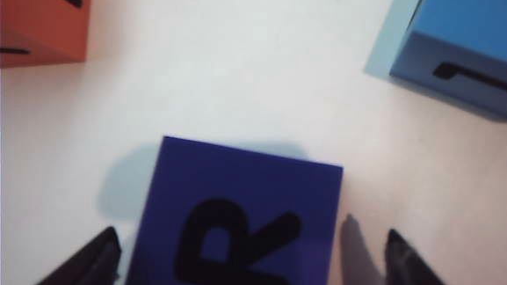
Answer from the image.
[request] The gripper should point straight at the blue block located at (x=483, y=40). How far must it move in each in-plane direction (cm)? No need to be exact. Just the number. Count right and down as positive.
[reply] (6, -4)
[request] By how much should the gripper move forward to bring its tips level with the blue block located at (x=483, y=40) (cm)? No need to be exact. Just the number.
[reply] 4
